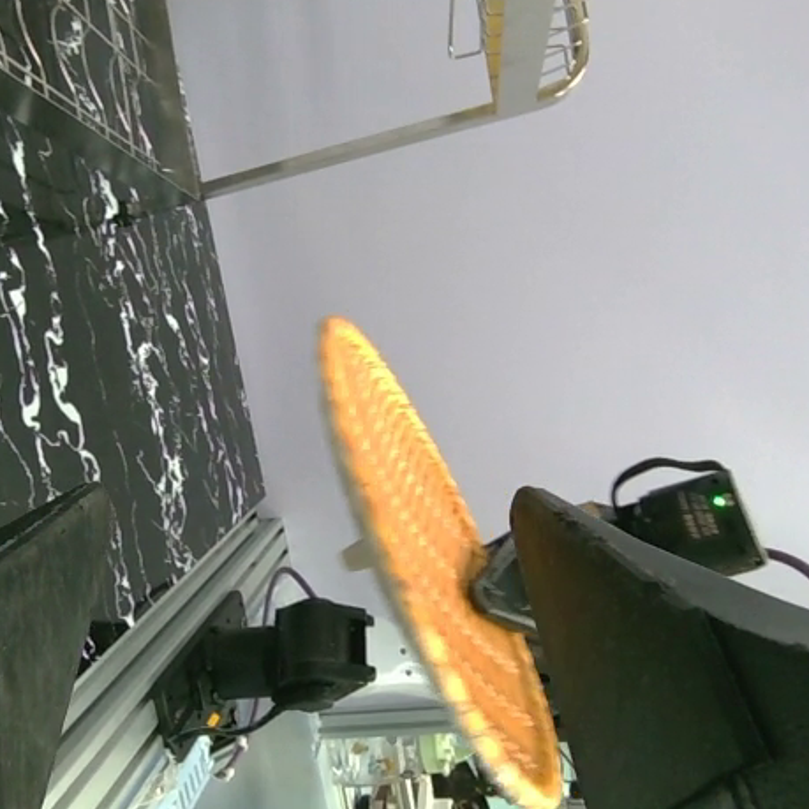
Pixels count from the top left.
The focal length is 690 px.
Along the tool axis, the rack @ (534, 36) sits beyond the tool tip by 36 cm.
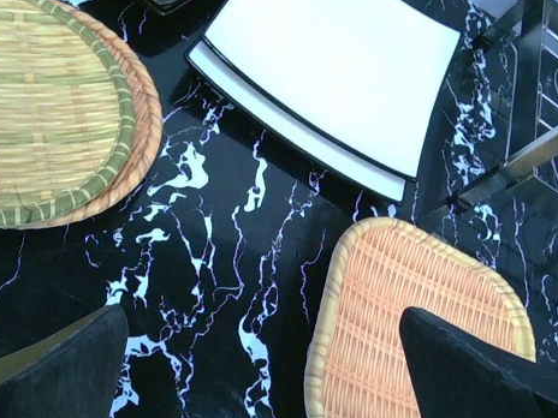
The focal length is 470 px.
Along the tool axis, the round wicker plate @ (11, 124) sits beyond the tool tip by 17 cm.
